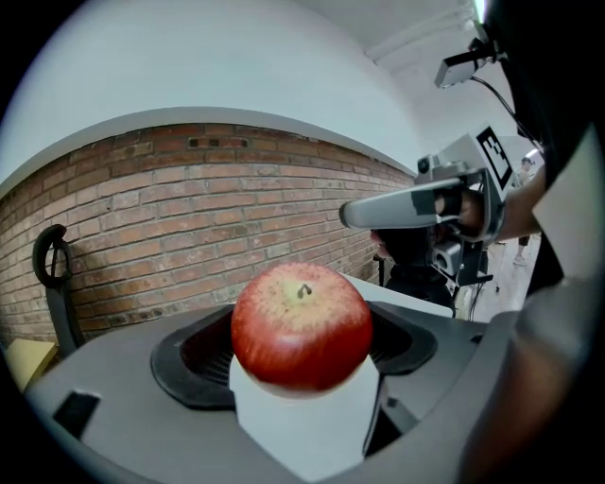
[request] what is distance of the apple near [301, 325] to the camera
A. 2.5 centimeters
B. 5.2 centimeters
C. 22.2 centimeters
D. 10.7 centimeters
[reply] B
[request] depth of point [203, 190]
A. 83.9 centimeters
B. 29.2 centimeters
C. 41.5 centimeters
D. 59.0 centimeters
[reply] C
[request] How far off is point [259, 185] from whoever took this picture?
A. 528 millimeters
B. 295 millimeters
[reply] A
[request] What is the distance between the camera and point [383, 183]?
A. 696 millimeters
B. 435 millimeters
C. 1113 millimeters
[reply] C
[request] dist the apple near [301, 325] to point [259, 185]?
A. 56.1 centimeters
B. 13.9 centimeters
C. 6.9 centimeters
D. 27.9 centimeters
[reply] A
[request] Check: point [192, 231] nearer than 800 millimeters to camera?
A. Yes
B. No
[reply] A
